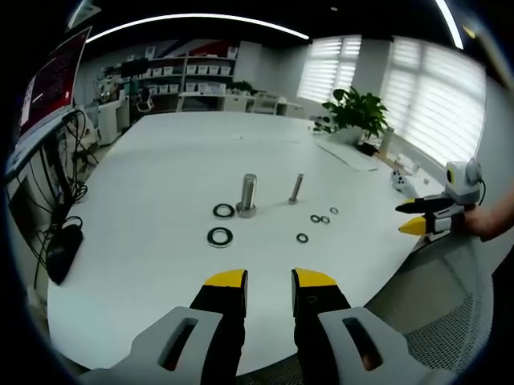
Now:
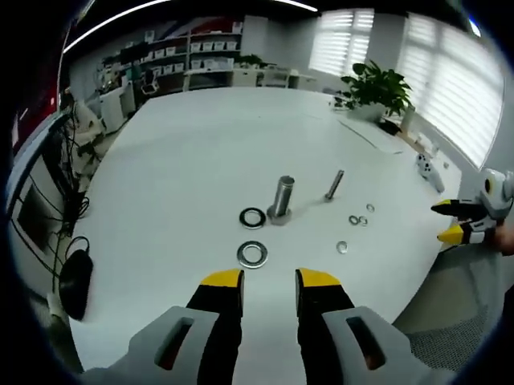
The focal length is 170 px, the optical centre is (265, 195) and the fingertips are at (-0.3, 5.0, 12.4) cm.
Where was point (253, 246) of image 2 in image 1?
[221, 231]
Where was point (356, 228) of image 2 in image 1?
[318, 225]
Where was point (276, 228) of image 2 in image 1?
[243, 219]
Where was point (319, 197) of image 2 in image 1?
[284, 200]
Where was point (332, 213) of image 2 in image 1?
[295, 212]
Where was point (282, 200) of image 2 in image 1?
[247, 195]
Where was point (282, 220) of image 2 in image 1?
[248, 213]
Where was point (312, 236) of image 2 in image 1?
[275, 228]
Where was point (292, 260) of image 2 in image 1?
[255, 244]
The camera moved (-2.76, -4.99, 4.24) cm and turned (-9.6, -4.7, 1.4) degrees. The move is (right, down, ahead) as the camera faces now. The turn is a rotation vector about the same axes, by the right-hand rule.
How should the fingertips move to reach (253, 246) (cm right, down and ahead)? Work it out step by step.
Match in image 1: (221, 231)
Lens distortion: small
Corrected for the turn = (221, 231) rotated by (9.6, 4.7, -1.4) degrees = (237, 202)
Disparity in y = 202 - 246 = -44 px
Pixels from centre = 202 - 195 = 7 px
Depth = (focal length * move down - pixels from centre * move ahead) / disparity = (170 * (-4.99) - 7 * 4.24) / (-44) = (-848.3 - 29.68) / (-44) = -877.98 / (-44) = 20.0 cm
Right of the camera: about -1.5 cm
Down from the camera: about 6.3 cm
Offset = (right, down, depth) - fingertips = (-1.5, 6.3, 20.0) - (-0.3, 5.0, 12.4) = (-1.2, 1.3, 7.6) cm
Between the fingers? no
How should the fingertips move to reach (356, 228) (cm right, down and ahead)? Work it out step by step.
Match in image 1: (318, 225)
Lens distortion: too large to triangulate
Estimated depth: about 23.8 cm
Right of the camera: about 14.4 cm
Down from the camera: about 5.2 cm
Offset = (right, down, depth) - fingertips = (14.4, 5.2, 23.8) - (-0.3, 5.0, 12.4) = (14.7, 0.2, 11.4) cm
Between the fingers? no
